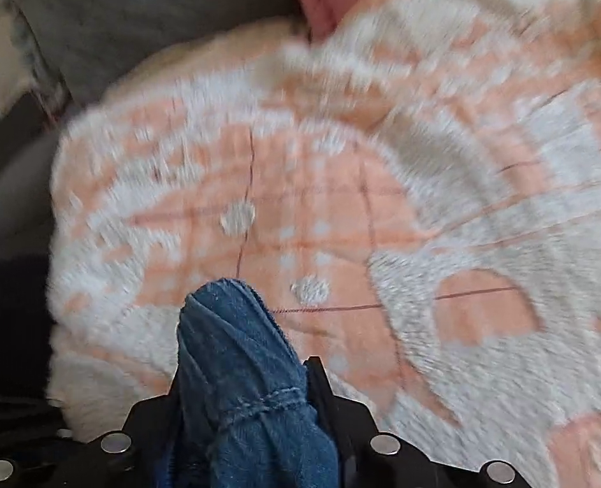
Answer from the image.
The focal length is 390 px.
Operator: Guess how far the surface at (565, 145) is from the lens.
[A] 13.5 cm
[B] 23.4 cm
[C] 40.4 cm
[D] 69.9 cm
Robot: B
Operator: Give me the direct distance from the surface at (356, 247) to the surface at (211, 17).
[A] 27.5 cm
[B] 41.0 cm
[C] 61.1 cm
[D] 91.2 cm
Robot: B
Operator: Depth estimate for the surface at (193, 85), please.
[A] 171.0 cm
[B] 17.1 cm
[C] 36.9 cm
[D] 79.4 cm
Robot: C
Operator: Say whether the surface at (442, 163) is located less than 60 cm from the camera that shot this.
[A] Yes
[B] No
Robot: A
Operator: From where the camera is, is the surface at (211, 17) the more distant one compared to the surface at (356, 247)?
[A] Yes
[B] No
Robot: A
